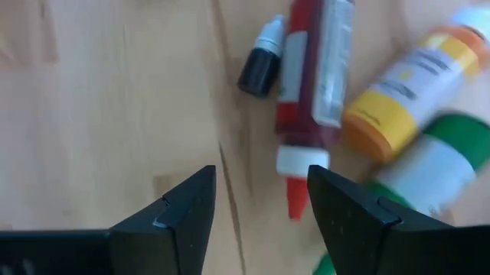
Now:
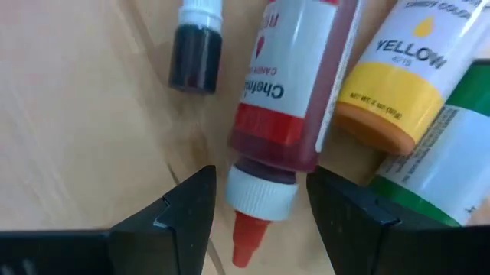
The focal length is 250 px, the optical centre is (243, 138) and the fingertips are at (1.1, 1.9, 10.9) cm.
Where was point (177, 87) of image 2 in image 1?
[242, 87]
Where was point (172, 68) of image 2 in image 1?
[242, 75]
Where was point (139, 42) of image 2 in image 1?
[221, 54]
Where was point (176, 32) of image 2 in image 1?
[251, 52]
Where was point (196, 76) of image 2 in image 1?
[257, 82]
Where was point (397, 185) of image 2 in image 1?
[383, 183]
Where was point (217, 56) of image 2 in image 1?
[274, 71]
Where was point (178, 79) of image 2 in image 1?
[245, 82]
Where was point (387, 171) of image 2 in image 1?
[378, 173]
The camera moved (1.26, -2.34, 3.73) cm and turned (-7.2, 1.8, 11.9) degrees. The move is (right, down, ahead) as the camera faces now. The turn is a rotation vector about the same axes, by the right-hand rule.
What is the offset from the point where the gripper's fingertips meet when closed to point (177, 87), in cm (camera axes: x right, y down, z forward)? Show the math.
Same point in image 1: (242, 87)
Lens distortion: small
Without the rotation = (242, 87) rotated by (7.2, -1.8, -11.9) degrees = (220, 56)
Parallax in x = 220 - 177 = 43 px
Pixels from centre = 220 - 243 = -23 px
Depth = (focal length × move right - pixels from centre × move ahead) / parallax = (250 × 1.26 - (-23) × 3.73) / 43 = (315 - (-85.79)) / 43 = 400.79 / 43 = 9.3 cm
Right of the camera = (x - centre x) × depth / focal length = (177 - 243) × 9.3 / 250 = -2.5 cm
Down from the camera = (y - centre y) × depth / focal length = (87 - 138) × 9.3 / 250 = -1.9 cm
From the fingertips = (right, down, depth) - fingertips = (-2.5, -1.9, 9.3) - (1.1, 1.9, 10.9) = (-3.6, -3.8, -1.6) cm
Between the fingers? no
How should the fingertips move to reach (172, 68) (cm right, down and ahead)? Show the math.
Same point in image 1: (242, 75)
Lens distortion: small
Without the rotation = (242, 75) rotated by (7.2, -1.8, -11.9) degrees = (217, 43)
Parallax in x = 217 - 172 = 45 px
Pixels from centre = 217 - 243 = -26 px
Depth = (focal length × move right - pixels from centre × move ahead) / parallax = (250 × 1.26 - (-26) × 3.73) / 45 = (315 - (-96.98)) / 45 = 411.98 / 45 = 9.2 cm
Right of the camera = (x - centre x) × depth / focal length = (172 - 243) × 9.2 / 250 = -2.6 cm
Down from the camera = (y - centre y) × depth / focal length = (68 - 138) × 9.2 / 250 = -2.6 cm
From the fingertips = (right, down, depth) - fingertips = (-2.6, -2.6, 9.2) - (1.1, 1.9, 10.9) = (-3.7, -4.5, -1.7) cm
Between the fingers? no
